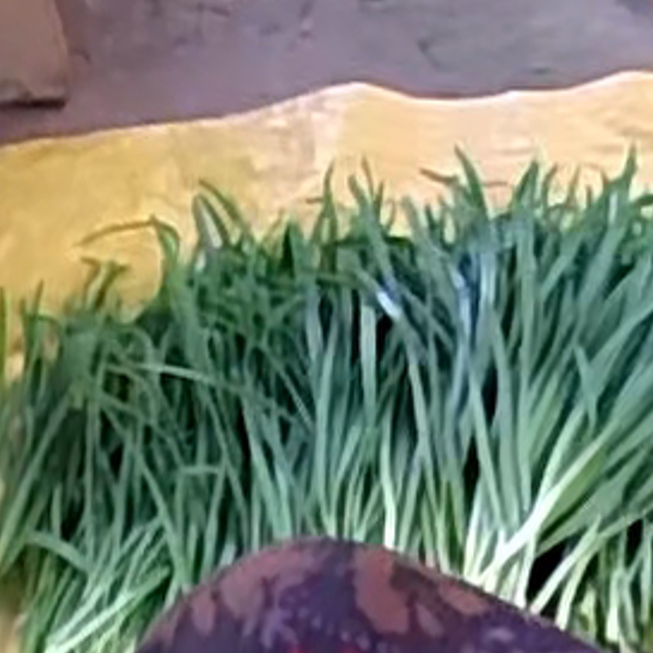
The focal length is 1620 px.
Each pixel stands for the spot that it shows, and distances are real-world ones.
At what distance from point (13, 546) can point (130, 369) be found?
0.121m

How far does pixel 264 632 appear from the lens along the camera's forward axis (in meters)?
0.413

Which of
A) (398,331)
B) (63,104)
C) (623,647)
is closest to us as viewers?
(623,647)

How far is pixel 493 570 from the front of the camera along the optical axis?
72.1 centimetres

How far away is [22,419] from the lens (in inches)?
39.03

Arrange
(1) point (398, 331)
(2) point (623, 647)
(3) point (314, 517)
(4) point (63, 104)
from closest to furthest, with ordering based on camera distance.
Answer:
(2) point (623, 647) → (3) point (314, 517) → (1) point (398, 331) → (4) point (63, 104)

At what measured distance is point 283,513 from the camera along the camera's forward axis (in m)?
0.837

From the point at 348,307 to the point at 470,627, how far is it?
543 mm

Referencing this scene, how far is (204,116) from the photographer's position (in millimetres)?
1239

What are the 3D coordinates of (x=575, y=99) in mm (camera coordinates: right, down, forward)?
(190, -175, 1266)

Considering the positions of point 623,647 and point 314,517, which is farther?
point 314,517

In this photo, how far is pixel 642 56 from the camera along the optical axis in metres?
1.312

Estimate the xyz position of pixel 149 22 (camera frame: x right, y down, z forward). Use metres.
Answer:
(-0.146, -0.253, 1.329)

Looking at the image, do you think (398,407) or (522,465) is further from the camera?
(398,407)

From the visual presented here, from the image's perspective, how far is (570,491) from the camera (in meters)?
0.777

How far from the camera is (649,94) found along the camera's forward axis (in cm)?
125.5

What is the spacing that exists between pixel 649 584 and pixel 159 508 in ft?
0.837

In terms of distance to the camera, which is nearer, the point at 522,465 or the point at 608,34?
the point at 522,465

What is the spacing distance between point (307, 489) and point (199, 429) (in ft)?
0.247

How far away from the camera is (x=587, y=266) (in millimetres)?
957

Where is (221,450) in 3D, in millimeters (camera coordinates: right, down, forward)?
(-56, 66, 865)

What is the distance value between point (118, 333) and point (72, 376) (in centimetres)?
3.8

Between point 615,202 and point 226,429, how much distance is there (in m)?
0.298
